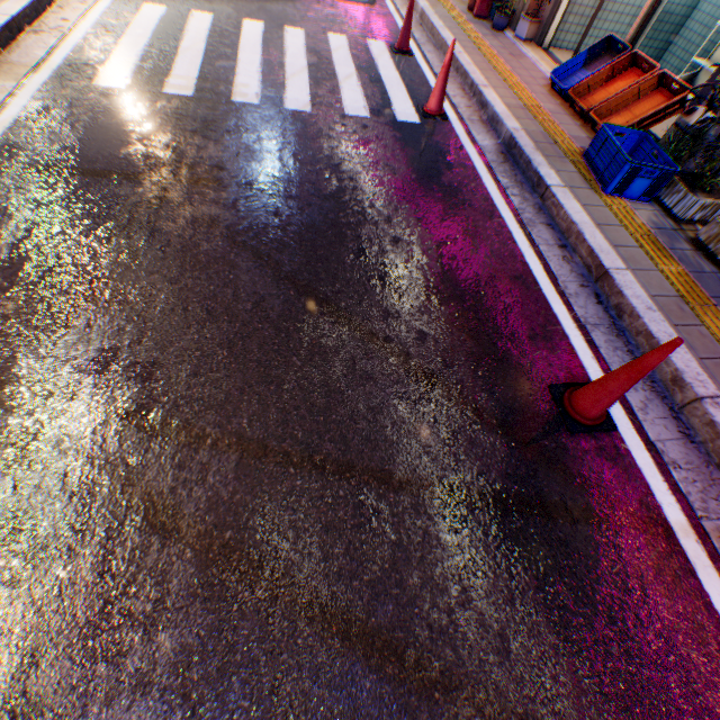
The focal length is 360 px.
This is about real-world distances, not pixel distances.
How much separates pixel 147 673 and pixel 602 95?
8077 millimetres

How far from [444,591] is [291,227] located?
3.05 meters

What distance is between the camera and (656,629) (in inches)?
77.3

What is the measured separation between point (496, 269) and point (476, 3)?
8.28 metres

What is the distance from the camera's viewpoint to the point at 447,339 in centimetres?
289

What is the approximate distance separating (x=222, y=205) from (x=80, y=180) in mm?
1256

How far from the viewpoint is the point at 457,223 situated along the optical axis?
382 centimetres

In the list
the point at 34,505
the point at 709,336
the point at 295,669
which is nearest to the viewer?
the point at 295,669

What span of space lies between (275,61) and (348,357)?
5447 mm

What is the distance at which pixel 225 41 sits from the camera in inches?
220

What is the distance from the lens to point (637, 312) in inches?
124

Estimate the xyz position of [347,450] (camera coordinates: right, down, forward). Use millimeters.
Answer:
(-81, 566, 2250)

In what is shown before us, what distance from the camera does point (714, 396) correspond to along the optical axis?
271 cm

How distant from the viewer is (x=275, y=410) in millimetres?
2324

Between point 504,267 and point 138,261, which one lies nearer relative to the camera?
point 138,261

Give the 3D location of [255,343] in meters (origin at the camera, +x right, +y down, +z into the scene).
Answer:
(-0.75, -0.12, 2.58)

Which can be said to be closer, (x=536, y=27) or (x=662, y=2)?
(x=662, y=2)

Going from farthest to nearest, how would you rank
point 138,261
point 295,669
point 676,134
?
point 676,134 > point 138,261 > point 295,669

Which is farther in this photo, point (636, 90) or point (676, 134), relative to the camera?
point (636, 90)

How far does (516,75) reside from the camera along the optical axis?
245 inches

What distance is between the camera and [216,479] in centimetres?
204

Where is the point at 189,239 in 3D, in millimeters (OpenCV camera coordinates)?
(-1451, -1029, 3064)

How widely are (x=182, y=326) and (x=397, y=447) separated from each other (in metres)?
1.72
